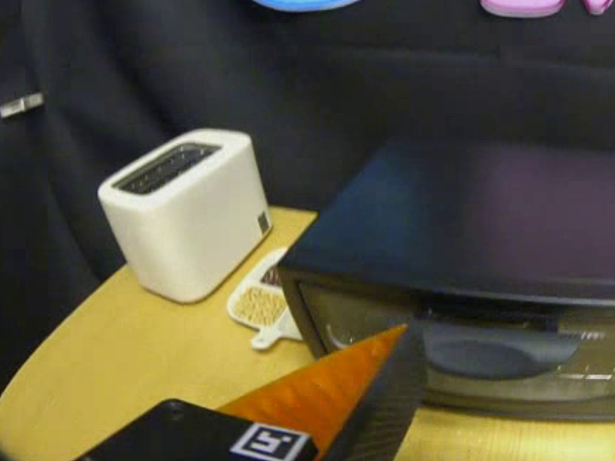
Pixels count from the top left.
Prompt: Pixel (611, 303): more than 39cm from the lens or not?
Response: No.

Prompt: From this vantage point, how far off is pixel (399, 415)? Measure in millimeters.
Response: It's 129mm away.

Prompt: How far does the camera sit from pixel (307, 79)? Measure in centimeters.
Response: Roughly 71.3cm from the viewpoint.

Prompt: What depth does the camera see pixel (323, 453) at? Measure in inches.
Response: About 3.8in.

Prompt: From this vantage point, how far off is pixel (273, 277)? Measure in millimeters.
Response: That's 535mm.

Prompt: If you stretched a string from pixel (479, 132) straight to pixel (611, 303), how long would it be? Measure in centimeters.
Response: Close to 50.5cm.

